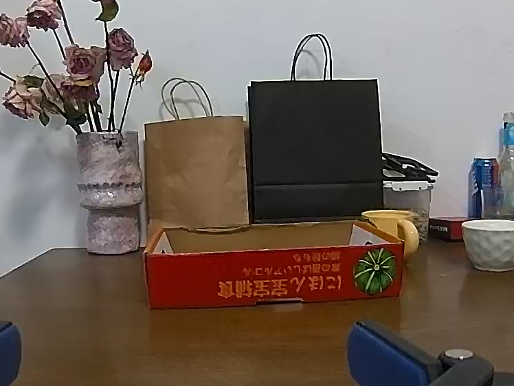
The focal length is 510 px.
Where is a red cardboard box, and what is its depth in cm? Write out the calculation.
Position in the image: (331, 259)
Edge pixels: (146, 269), (402, 259)
Span in pixels = sqrt((402 - 146)**2 + (269 - 259)**2) = 256 px
True span ~ 31.7 cm
Distance = focal length * true span / span in pixels = 510 * 31.7 / 256 = 63.2 cm
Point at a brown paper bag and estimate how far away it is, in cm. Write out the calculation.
Position in the image: (194, 159)
Edge pixels: (143, 156), (245, 153)
Span in pixels = sqrt((245 - 143)**2 + (156 - 153)**2) = 102 px
True span ~ 20.8 cm
Distance = focal length * true span / span in pixels = 510 * 20.8 / 102 = 104.0 cm
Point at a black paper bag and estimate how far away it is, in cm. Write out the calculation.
Position in the image: (316, 141)
Edge pixels: (249, 130), (380, 124)
Span in pixels = sqrt((380 - 249)**2 + (130 - 124)**2) = 131 px
True span ~ 25.2 cm
Distance = focal length * true span / span in pixels = 510 * 25.2 / 131 = 98.1 cm
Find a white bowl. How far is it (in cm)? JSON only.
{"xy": [495, 243], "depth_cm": 65.8}
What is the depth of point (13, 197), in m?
1.113
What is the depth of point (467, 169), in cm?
101.7
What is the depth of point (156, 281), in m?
0.610
